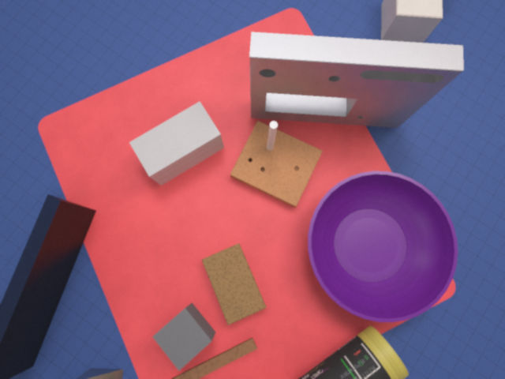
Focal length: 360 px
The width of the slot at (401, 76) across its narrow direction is 1.3 cm.
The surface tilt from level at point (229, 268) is 0°.
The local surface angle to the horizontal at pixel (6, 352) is 90°.
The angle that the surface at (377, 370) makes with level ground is 4°.
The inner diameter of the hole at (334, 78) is 0.9 cm.
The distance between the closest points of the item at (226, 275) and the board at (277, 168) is 5.6 cm.
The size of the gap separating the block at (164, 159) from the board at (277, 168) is 2.0 cm.
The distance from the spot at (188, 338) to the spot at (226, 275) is 6.4 cm.
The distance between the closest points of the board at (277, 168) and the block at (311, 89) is 0.6 cm.
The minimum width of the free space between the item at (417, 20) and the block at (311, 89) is 7.9 cm.
